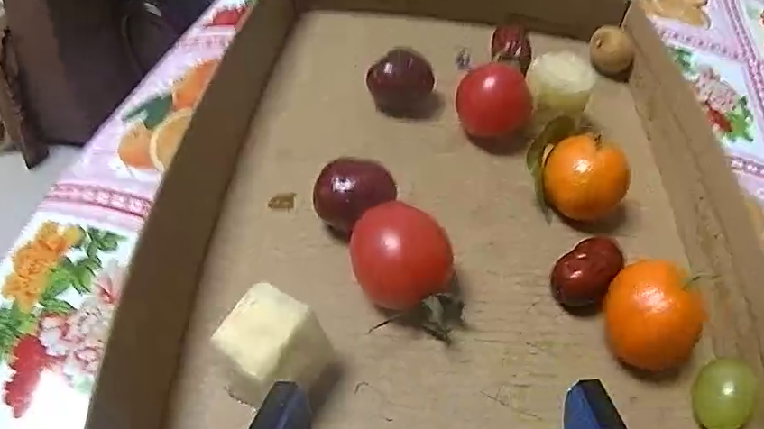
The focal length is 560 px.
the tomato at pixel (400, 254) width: 30 mm
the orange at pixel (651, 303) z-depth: 163 mm
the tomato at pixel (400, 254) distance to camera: 166 mm
